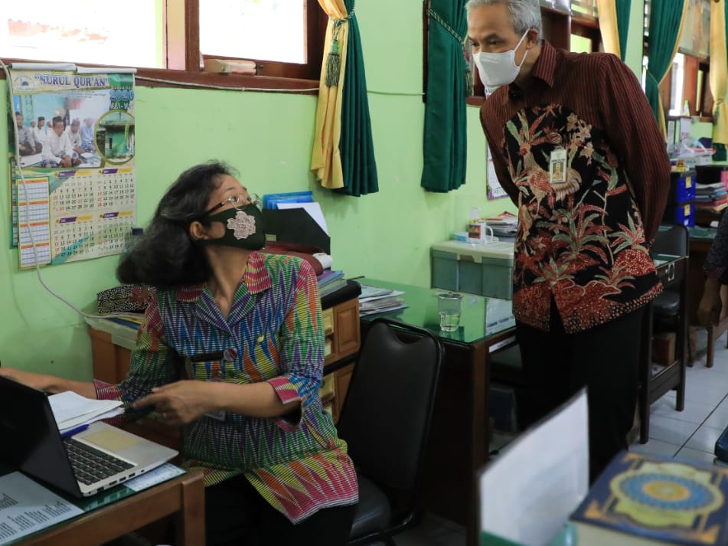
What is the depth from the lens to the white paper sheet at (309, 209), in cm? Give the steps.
Opposite edges: (276, 204), (328, 231)
Physical size parallel to the image plane ≈ 21.8 cm
Size in pixels = √((328 - 276)² + (231 - 204)²) = 59 px
Focal length ≈ 730 px
Distance = focal length · physical size / size in pixels = 730 · 21.8 / 59 = 269.7 cm
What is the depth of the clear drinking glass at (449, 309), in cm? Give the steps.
Opposite edges: (449, 291), (449, 332)
Physical size parallel to the image plane ≈ 12.7 cm
Size in pixels = 332 - 291 = 41 px
Distance = focal length · physical size / size in pixels = 730 · 12.7 / 41 = 226.1 cm
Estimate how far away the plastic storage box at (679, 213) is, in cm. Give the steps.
Opposite edges: (663, 217), (695, 217)
Physical size parallel to the image plane ≈ 20.8 cm
Size in pixels = 695 - 663 = 32 px
Distance = focal length · physical size / size in pixels = 730 · 20.8 / 32 = 474.5 cm
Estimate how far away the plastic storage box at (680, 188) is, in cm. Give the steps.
Opposite edges: (682, 171), (682, 205)
Physical size parallel to the image plane ≈ 21.8 cm
Size in pixels = 205 - 171 = 34 px
Distance = focal length · physical size / size in pixels = 730 · 21.8 / 34 = 468.1 cm
